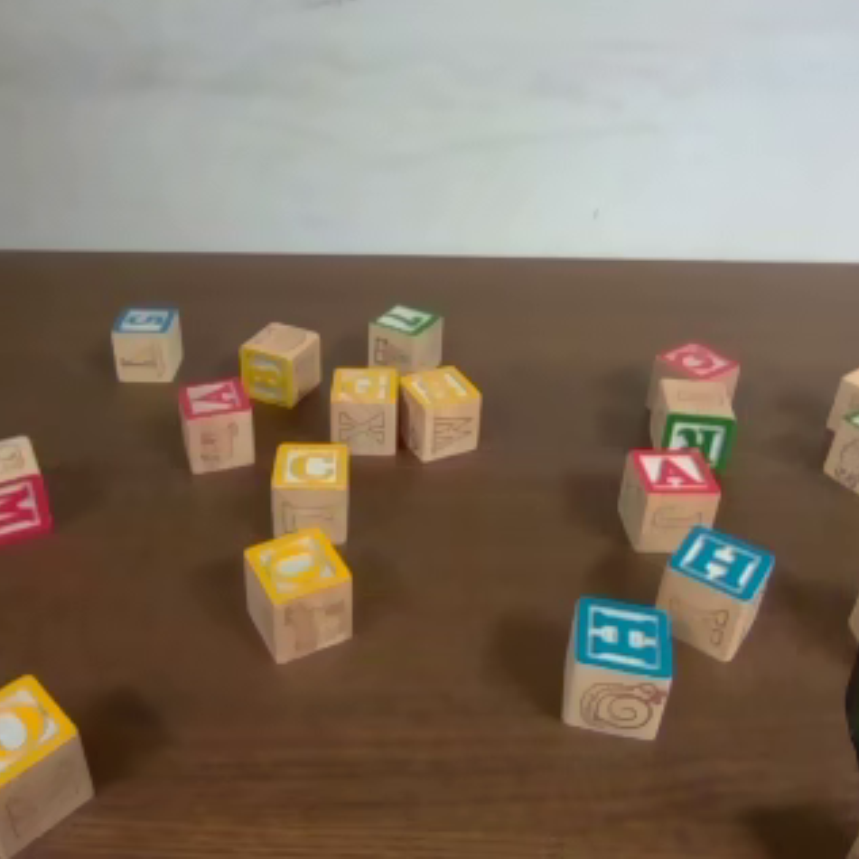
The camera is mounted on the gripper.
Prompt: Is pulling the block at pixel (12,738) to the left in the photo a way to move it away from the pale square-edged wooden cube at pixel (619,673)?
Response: yes

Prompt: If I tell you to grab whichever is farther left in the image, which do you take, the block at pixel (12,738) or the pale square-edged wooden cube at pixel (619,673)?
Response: the block

